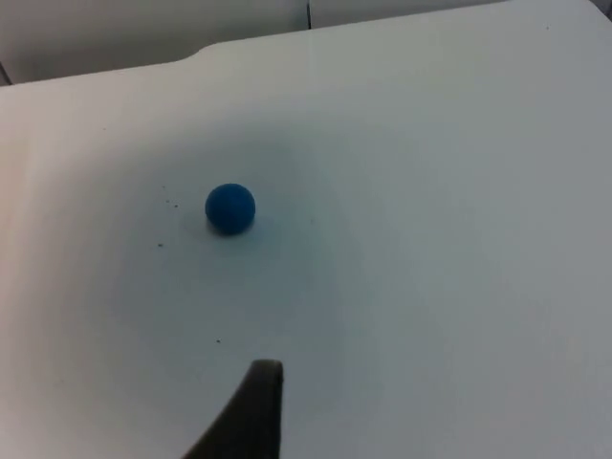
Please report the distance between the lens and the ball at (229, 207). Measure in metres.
0.495m
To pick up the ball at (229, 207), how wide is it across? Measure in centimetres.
4.4cm
